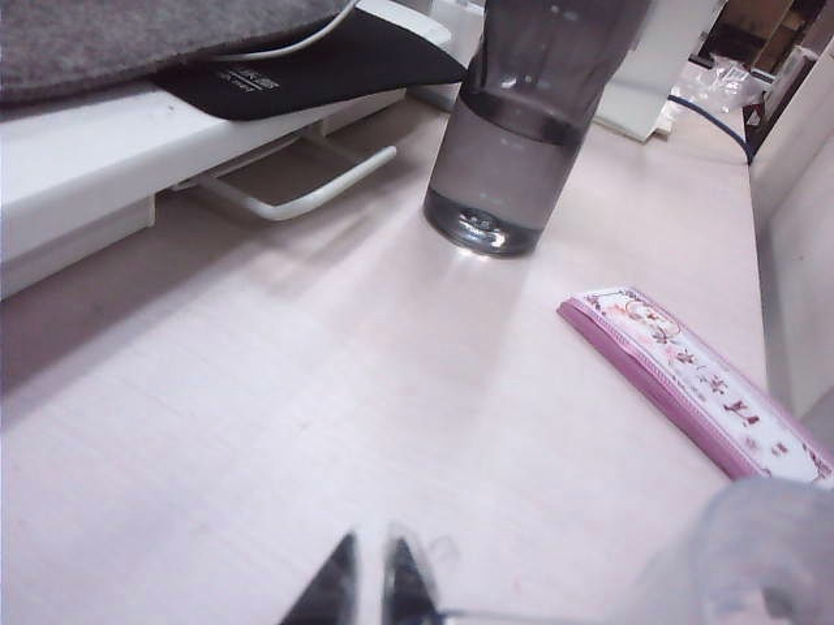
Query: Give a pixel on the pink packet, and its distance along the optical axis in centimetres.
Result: column 691, row 386, 26cm
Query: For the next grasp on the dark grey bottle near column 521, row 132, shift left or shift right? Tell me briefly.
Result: Right, judging by the image.
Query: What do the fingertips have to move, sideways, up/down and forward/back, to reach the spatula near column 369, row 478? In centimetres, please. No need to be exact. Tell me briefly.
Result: This photo doesn't show any spatula.
